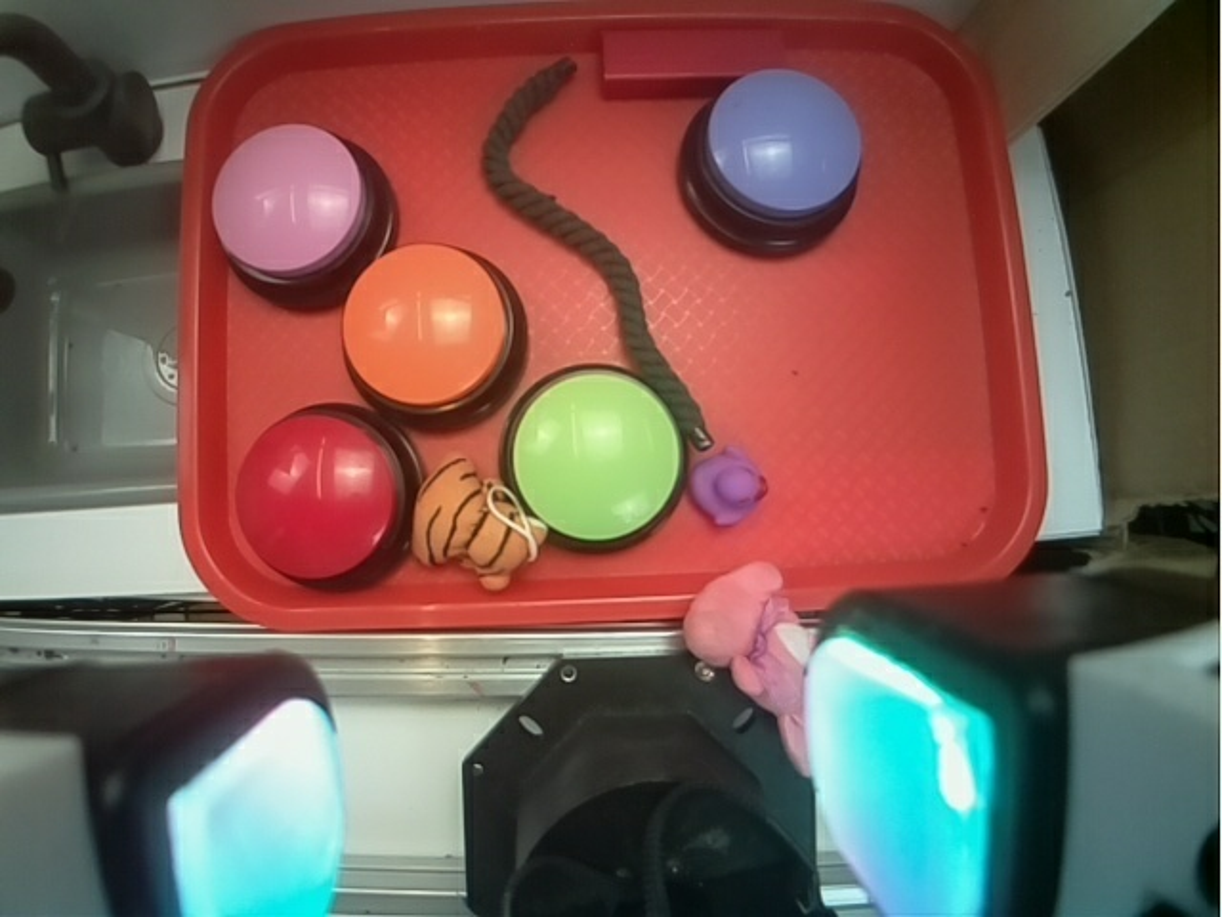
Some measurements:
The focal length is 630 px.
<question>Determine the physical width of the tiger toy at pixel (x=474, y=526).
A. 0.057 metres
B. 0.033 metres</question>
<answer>A</answer>
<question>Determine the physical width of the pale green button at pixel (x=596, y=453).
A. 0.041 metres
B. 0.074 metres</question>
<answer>B</answer>
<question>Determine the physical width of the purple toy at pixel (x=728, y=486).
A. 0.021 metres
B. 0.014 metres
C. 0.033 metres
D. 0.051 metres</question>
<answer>C</answer>
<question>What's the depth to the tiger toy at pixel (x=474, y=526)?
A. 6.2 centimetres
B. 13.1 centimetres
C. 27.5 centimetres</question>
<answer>C</answer>
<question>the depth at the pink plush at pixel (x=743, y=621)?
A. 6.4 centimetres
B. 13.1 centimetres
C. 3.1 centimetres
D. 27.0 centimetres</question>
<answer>D</answer>
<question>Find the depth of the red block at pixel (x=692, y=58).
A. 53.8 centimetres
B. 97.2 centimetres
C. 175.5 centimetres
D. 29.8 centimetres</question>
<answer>D</answer>
